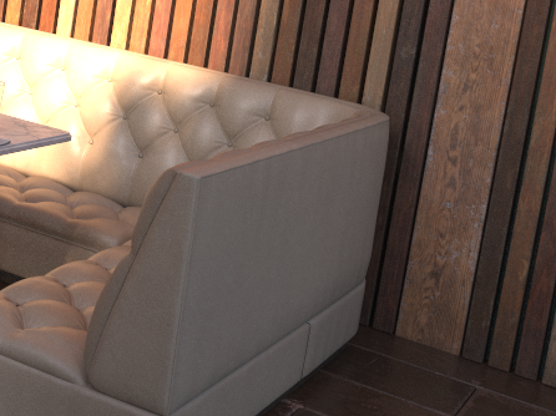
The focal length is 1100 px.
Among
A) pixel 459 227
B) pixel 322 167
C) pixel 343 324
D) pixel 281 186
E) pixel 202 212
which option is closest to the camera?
pixel 202 212

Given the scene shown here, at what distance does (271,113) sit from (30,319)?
1.47 metres

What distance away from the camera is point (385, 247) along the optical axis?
4.41 metres

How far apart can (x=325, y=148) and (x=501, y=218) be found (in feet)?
3.33

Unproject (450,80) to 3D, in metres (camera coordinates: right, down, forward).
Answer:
(0.64, -0.47, 4.14)

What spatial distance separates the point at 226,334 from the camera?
3002 millimetres

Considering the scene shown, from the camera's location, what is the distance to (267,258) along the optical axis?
315 cm

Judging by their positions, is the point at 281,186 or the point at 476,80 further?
the point at 476,80

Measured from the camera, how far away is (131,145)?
4.40 meters

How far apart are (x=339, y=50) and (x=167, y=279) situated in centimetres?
182

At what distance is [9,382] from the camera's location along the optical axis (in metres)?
2.95

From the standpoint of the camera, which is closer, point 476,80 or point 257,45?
point 476,80

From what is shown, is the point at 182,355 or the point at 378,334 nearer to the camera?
the point at 182,355

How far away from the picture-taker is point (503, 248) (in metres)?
4.16

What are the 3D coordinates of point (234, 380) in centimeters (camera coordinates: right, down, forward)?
(-12, 47, 314)

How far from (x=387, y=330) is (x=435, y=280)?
0.28 meters

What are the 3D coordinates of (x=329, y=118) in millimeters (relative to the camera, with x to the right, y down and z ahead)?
(192, -330, 4130)

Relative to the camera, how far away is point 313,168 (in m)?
3.33

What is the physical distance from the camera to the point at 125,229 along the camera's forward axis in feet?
13.2

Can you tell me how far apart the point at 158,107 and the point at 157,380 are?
179 cm

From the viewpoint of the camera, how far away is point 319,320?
3708 mm

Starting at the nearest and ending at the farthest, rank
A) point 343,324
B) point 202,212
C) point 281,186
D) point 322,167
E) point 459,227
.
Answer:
point 202,212, point 281,186, point 322,167, point 343,324, point 459,227

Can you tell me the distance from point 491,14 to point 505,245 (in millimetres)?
845
